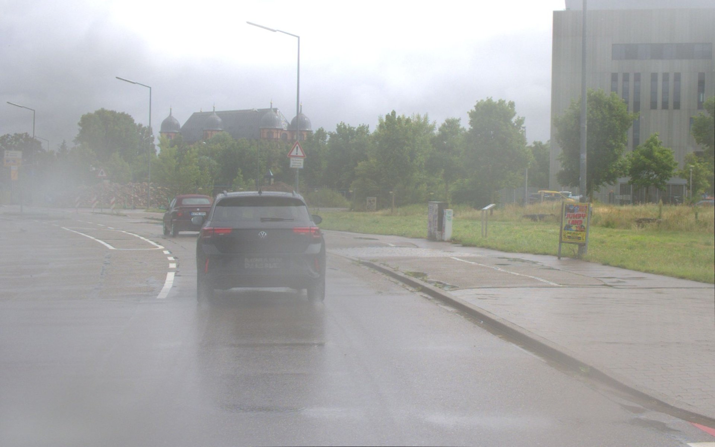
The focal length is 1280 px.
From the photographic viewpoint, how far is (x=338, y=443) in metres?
7.75

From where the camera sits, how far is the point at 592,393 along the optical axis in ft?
32.0

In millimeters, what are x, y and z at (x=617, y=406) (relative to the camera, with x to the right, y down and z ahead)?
(1900, 1352, 9238)

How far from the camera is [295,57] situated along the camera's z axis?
5615cm

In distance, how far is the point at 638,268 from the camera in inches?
946

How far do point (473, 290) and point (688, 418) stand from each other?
1000cm

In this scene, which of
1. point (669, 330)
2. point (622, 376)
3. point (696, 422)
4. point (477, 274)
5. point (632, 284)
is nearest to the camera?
point (696, 422)

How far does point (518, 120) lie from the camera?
72549mm

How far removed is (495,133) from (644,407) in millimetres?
64242

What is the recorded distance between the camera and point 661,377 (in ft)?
34.4

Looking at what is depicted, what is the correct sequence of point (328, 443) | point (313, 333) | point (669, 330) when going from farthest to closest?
point (313, 333)
point (669, 330)
point (328, 443)

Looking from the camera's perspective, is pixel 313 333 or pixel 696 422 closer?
pixel 696 422

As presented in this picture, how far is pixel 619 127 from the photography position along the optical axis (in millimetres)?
60900

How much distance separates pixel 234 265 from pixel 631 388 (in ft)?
25.1

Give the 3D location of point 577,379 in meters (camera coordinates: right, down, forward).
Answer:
(1.87, 1.34, 10.71)

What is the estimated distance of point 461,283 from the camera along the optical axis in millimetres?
20423

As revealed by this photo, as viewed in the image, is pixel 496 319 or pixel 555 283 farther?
pixel 555 283

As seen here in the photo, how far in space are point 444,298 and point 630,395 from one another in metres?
8.78

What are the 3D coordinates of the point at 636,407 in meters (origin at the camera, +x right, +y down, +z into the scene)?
(2.03, 1.35, 9.23)

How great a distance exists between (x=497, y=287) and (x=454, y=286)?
0.65 meters

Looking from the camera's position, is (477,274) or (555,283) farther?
(477,274)

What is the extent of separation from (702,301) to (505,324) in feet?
12.0

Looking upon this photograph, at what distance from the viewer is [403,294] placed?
19.3 metres
